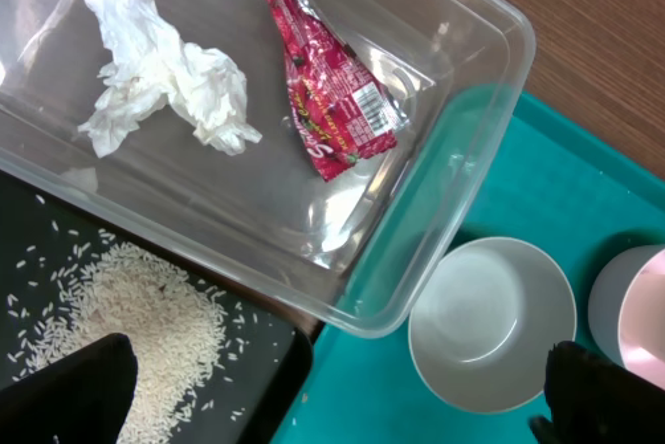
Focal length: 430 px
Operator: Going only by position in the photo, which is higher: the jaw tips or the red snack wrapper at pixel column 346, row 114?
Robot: the red snack wrapper at pixel column 346, row 114
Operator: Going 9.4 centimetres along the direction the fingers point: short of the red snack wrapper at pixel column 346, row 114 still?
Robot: yes
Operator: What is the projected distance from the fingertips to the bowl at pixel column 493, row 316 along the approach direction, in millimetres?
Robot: 191 millimetres
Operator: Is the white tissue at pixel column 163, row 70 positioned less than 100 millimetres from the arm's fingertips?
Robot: no
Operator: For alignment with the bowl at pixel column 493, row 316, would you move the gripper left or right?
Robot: right
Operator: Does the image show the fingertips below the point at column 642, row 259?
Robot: yes
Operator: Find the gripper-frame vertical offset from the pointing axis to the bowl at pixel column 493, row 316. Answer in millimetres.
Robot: 150 millimetres down
